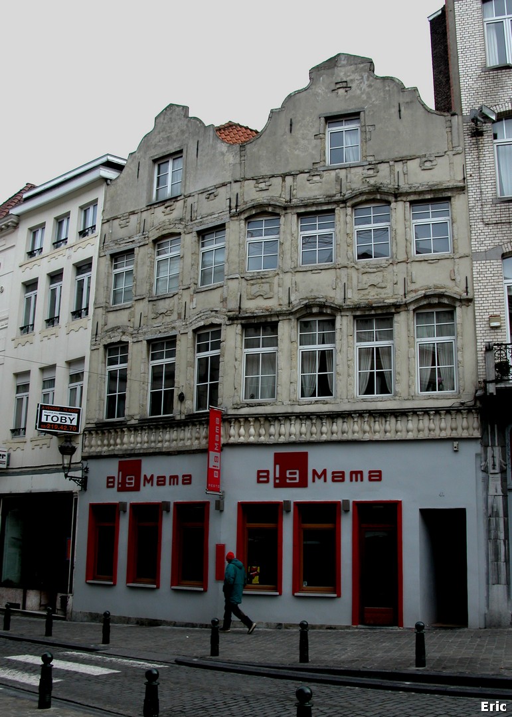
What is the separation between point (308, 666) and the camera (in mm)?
12875

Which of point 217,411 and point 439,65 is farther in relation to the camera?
point 439,65

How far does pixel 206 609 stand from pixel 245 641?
11.0 feet

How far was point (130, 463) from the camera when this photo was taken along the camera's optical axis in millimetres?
21812

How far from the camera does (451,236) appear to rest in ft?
62.6

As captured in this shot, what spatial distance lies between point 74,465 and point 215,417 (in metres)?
6.15

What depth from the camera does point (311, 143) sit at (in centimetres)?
2092

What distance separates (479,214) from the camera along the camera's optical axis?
744 inches

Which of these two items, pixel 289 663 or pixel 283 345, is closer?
pixel 289 663

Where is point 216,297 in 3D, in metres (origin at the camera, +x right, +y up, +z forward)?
(-1.04, 1.62, 21.22)

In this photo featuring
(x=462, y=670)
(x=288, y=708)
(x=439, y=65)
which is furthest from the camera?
(x=439, y=65)

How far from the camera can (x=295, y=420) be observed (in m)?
19.3

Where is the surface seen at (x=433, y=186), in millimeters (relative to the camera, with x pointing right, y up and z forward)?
(4317, 4180, 19344)

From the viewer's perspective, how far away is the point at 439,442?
706 inches

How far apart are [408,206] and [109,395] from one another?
33.1 feet

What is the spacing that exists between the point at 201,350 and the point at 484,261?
7654mm

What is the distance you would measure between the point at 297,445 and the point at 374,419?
2000 millimetres

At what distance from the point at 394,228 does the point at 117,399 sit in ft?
30.6

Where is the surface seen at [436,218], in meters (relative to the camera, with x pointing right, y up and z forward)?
(4.40, 3.40, 19.41)

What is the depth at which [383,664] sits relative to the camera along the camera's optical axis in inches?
508

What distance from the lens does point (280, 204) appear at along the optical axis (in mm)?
20719

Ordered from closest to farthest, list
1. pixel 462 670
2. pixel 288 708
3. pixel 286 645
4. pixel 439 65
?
pixel 288 708, pixel 462 670, pixel 286 645, pixel 439 65
